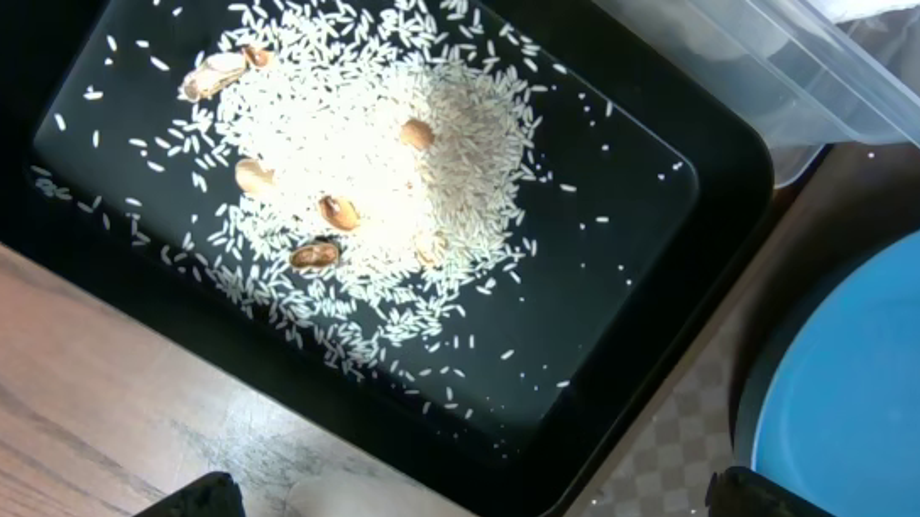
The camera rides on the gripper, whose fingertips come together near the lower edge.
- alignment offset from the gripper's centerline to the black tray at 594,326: Right by 6 centimetres and down by 5 centimetres
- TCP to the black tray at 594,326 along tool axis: 15 centimetres
